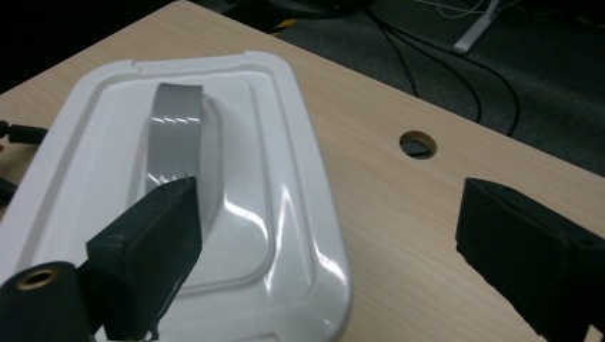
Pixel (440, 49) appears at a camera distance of 1.58 meters.
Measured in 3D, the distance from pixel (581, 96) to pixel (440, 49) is 0.66 meters.
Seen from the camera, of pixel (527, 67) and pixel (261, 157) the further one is pixel (527, 67).
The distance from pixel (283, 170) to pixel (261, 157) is 0.02 meters.
